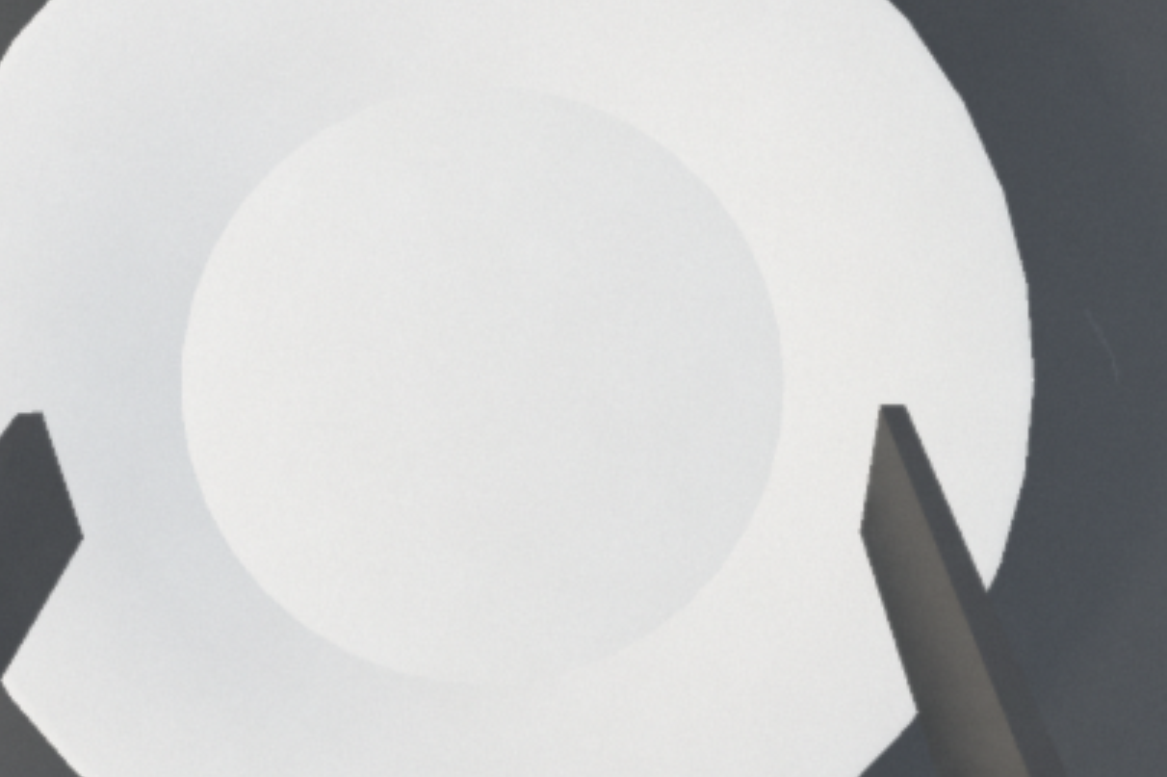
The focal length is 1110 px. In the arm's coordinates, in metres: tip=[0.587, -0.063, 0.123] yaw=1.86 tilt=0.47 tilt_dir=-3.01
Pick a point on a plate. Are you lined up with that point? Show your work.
Plate: pixel (469, 362)
Where the gripper would land: (481, 387)
Error right in the image ≈ -0.002 m
Error up in the image ≈ 0.006 m
Image right, in the arm's axes = (cos(yaw), sin(yaw)) = (cos(1.86), sin(1.86)) = (-0.285, 0.958)
Image up, in the arm's axes = (-sin(yaw), cos(yaw)) = (-0.958, -0.285)
Move = error right × image right + error up × image up = -0.002 × (-0.285, 0.958) + 0.006 × (-0.958, -0.285) = (-0.005, -0.004) m
New position = tip + move = (0.587, -0.063) + (-0.005, -0.004) = (0.582, -0.067) m
Distance to move = √((-0.005)² + (-0.004)²) = 0.006 m
Lined up (within 0.02 m)? 0.006 < 0.02, so yes
